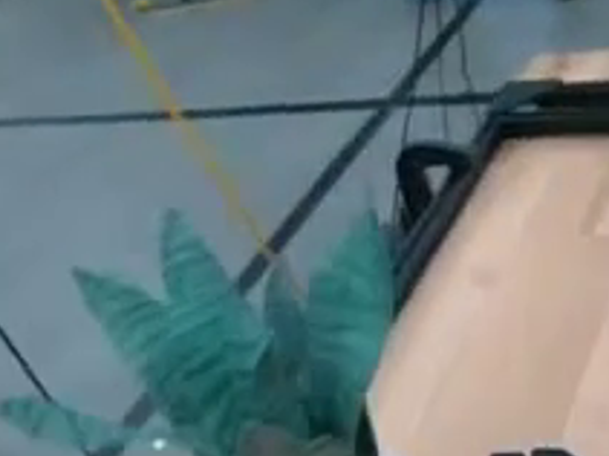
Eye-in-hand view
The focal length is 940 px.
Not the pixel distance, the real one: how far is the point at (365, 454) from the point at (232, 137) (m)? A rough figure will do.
3.0 metres
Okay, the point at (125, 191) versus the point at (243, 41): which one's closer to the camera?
the point at (125, 191)
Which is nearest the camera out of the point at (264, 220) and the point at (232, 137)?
the point at (264, 220)
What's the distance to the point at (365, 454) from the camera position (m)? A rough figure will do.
0.4 metres
